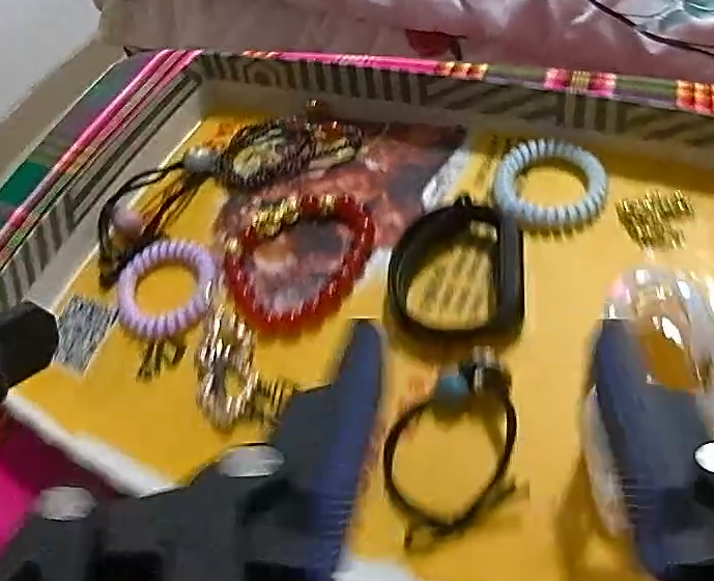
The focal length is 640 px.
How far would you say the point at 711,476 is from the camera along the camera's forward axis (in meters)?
0.073

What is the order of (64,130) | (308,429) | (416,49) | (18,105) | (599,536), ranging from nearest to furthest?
(308,429)
(599,536)
(64,130)
(416,49)
(18,105)

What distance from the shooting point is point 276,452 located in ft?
0.295

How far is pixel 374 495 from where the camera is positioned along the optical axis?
8.52 inches

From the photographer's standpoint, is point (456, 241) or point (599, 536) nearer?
point (599, 536)

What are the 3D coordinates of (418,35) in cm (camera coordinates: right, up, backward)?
(5.8, 26.0, -61.7)

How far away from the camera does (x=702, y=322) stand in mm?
189

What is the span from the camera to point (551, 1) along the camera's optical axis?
51.3 cm

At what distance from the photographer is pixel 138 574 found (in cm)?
7.8

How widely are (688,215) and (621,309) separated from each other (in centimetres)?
9.1

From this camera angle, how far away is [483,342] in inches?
9.52

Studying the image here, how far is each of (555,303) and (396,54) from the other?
0.477 m

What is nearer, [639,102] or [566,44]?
[639,102]

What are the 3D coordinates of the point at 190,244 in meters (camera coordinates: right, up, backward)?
(-0.080, 0.020, -0.296)

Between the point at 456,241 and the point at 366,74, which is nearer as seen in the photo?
the point at 456,241

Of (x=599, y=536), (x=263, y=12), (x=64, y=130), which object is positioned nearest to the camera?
(x=599, y=536)

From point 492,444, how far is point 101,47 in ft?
5.188

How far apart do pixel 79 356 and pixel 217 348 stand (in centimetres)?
7.5

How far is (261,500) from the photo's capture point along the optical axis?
0.084 meters

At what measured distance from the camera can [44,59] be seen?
134.8 centimetres

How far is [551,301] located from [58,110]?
4.906 ft

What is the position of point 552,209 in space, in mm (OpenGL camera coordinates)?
(84, 34, -265)

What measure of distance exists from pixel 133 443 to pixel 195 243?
0.346 feet
